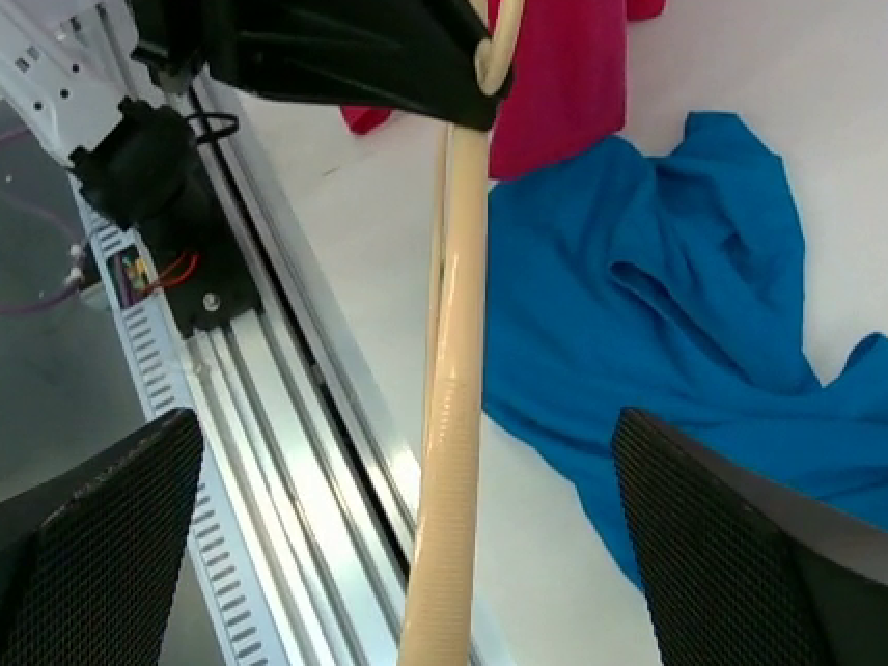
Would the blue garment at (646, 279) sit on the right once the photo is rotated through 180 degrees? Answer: no
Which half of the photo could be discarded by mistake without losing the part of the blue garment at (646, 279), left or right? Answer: left
